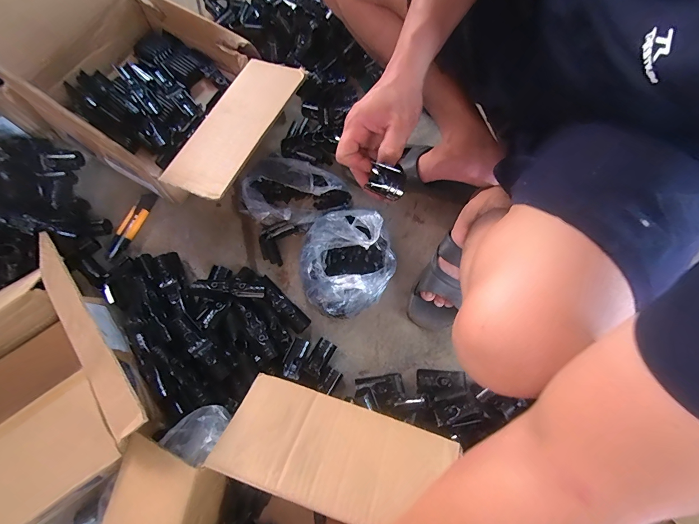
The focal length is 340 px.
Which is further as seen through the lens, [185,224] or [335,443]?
[185,224]

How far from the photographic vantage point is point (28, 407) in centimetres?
50.2

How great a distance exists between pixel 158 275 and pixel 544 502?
2.141 ft

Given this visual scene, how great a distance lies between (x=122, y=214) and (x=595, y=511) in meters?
0.831

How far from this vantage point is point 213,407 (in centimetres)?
53.3

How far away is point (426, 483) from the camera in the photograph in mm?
412

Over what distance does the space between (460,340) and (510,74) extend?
0.387 metres

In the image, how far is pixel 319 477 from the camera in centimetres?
41.0

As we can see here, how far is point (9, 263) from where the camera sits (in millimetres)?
627

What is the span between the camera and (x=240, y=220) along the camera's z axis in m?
0.702

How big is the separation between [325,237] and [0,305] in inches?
20.17

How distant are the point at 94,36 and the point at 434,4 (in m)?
0.689

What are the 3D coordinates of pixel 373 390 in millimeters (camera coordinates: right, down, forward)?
(41, 219, 583)

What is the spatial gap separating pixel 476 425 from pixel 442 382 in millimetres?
81

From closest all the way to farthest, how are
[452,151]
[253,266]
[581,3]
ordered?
[581,3] → [452,151] → [253,266]

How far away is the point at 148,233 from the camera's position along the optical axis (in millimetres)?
710

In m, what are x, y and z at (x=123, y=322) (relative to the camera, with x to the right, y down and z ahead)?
(-0.423, 0.114, 0.639)

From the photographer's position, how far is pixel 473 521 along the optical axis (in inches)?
9.28

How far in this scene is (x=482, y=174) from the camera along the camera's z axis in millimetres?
597

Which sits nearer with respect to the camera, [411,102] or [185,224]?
[411,102]

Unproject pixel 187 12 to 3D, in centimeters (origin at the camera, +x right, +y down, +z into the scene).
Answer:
(-34.2, -52.7, 72.0)

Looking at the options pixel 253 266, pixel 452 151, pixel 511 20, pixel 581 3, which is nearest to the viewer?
pixel 581 3

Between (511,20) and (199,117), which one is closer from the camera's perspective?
(511,20)
